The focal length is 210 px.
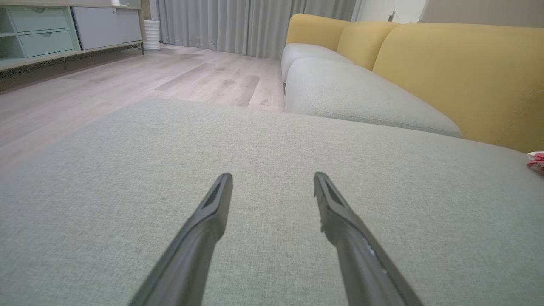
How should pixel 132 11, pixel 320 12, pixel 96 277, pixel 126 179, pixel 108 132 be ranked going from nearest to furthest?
pixel 96 277 < pixel 126 179 < pixel 108 132 < pixel 132 11 < pixel 320 12

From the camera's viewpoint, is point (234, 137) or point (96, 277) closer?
point (96, 277)

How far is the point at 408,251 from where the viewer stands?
201mm

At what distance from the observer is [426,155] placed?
1.165 feet

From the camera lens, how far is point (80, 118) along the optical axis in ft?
3.497

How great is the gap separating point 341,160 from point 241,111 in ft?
0.790

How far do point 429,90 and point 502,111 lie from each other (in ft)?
1.154

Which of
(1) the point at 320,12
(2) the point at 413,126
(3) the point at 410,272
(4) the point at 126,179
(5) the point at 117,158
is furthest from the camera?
(1) the point at 320,12

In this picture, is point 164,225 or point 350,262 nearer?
point 350,262

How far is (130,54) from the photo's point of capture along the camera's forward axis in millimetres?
2466

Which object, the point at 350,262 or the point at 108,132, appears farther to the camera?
the point at 108,132

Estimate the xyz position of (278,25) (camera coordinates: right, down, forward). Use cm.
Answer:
(9.5, -216.5, 324.0)

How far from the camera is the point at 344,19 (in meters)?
3.162

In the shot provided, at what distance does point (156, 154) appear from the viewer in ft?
0.905

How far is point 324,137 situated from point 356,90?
51.0 cm

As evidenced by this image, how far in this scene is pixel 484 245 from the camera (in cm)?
21.5

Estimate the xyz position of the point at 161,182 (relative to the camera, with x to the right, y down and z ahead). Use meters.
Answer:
(-0.125, 0.023, 0.234)

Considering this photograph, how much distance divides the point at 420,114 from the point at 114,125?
0.844m

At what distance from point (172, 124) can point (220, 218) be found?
1.050 ft

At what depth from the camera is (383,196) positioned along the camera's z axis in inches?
10.04

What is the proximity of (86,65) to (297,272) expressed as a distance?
8.602 feet

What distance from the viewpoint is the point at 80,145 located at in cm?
28.5

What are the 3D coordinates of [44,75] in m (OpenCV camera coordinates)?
(-1.794, -0.685, 1.528)
